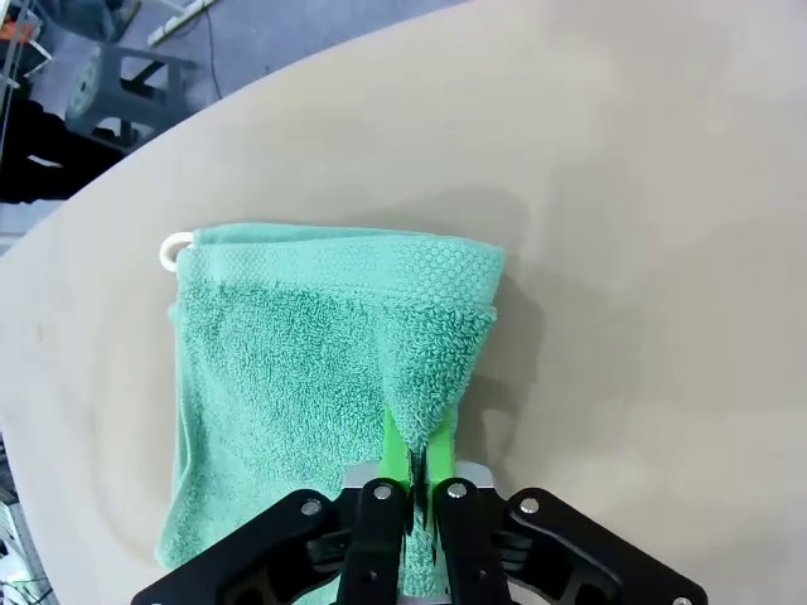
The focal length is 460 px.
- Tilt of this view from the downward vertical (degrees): 24
